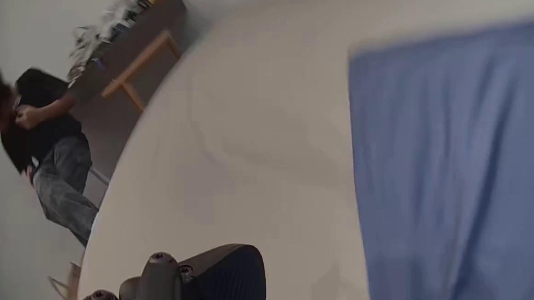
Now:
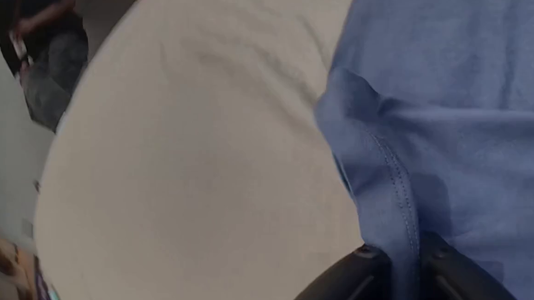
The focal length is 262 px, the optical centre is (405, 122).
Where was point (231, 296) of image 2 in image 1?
[336, 281]
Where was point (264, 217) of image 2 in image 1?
[348, 232]
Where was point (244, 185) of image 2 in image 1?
[330, 219]
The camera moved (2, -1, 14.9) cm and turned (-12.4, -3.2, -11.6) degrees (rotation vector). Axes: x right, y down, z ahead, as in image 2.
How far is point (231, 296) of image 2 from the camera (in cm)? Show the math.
In image 1: (336, 281)
Lens distortion: too large to triangulate
Estimated depth ≈ 10.8 cm
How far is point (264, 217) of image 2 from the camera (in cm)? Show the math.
In image 1: (348, 232)
Lens distortion: too large to triangulate
Estimated depth ≈ 13.3 cm
